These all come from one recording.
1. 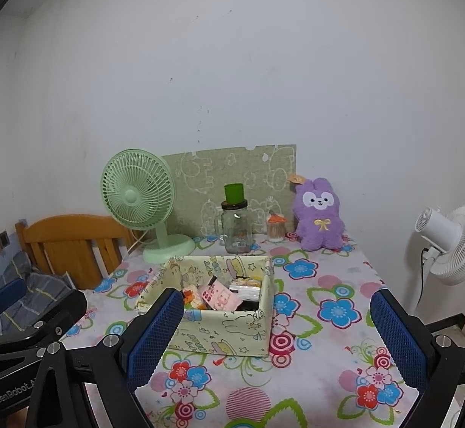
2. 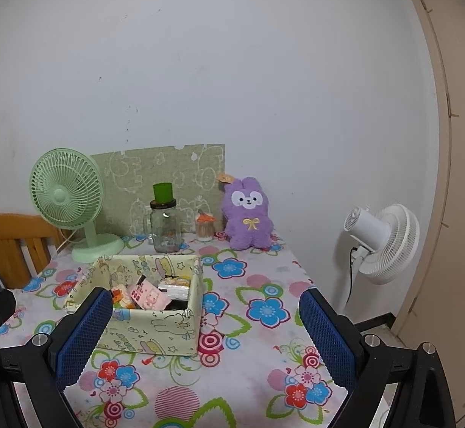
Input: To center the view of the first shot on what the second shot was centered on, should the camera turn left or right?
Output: Right.
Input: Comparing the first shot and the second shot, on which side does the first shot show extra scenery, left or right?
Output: Left.
